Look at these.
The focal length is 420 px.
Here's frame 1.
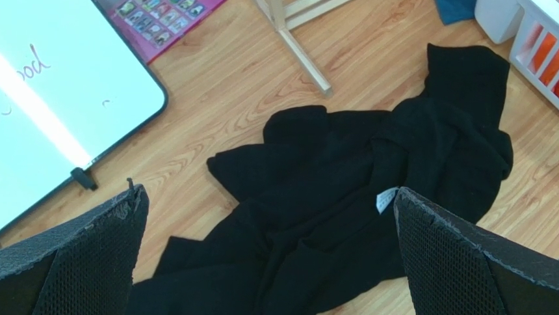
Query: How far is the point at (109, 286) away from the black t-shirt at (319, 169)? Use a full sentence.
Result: The direct distance between the point at (109, 286) and the black t-shirt at (319, 169) works out to 36.9 cm.
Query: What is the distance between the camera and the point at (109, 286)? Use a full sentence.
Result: The depth of the point at (109, 286) is 11.4 cm.
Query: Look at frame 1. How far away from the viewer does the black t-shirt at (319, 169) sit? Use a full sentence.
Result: Relative to the camera, the black t-shirt at (319, 169) sits at a depth of 47.1 cm.
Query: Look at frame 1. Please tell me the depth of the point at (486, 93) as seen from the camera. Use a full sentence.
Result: The point at (486, 93) has a depth from the camera of 52.5 cm.
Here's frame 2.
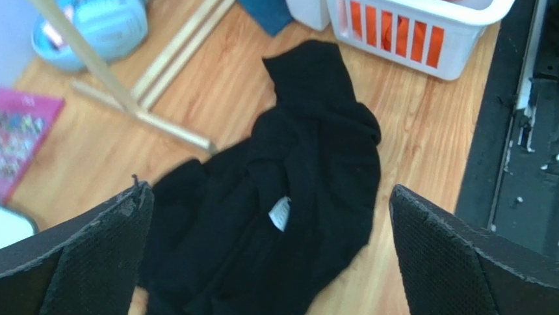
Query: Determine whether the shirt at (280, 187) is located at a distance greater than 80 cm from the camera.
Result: no
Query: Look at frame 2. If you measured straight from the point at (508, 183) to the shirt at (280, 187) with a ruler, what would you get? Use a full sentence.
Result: The vector from the point at (508, 183) to the shirt at (280, 187) has a length of 25.2 cm.
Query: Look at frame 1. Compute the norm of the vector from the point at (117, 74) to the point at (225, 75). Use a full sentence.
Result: Between the point at (117, 74) and the point at (225, 75), the distance is 15.1 cm.
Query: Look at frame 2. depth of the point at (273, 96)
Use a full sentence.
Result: Seen from the camera, the point at (273, 96) lies at a depth of 58.1 cm.
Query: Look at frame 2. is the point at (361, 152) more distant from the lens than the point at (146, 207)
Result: yes
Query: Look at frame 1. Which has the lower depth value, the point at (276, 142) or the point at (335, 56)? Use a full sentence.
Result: Of the point at (276, 142) and the point at (335, 56), the shallower in depth is the point at (276, 142).
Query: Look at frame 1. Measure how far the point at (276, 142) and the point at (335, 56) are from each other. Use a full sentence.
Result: Going straight from the point at (276, 142) to the point at (335, 56) covers 17.5 cm.
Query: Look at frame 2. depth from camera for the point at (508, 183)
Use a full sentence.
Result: The camera sees the point at (508, 183) at a depth of 46.8 cm.
